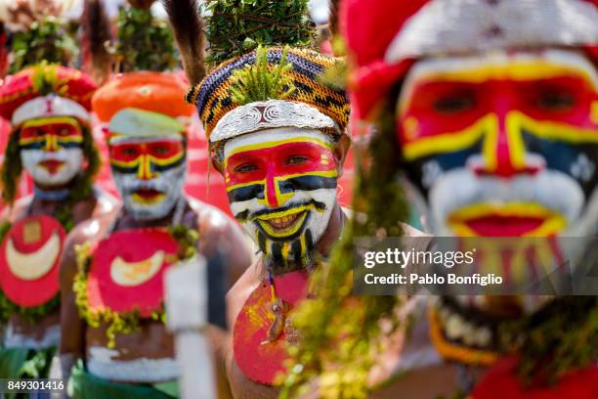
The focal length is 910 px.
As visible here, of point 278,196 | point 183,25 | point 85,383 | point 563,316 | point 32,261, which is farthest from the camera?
point 32,261

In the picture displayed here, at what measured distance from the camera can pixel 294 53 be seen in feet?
9.60

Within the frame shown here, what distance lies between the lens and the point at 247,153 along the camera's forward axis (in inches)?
111

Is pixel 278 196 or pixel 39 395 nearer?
pixel 278 196

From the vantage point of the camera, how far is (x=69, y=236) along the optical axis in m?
4.87

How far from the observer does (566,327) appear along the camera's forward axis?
1581mm

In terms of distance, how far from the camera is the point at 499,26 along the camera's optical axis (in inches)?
62.4

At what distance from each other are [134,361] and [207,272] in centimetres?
314

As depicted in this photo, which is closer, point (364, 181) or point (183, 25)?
point (364, 181)

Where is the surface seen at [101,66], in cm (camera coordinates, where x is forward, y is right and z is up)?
(554, -120, 81)

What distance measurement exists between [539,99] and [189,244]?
3.09m

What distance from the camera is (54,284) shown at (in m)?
5.25

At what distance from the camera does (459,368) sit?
167 centimetres

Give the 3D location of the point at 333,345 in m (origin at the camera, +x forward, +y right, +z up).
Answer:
(1.81, 0.07, -0.29)

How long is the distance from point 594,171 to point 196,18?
7.39ft

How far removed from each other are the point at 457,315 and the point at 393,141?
0.34m

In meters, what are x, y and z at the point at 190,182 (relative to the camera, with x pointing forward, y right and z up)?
(7.43, -0.89, 0.14)

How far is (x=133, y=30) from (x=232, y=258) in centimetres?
146

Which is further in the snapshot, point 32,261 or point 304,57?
point 32,261

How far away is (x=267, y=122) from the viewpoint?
279 centimetres

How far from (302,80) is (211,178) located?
4735 millimetres

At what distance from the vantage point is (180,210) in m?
4.70

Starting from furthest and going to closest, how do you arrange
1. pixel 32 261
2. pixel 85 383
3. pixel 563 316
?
pixel 32 261 → pixel 85 383 → pixel 563 316
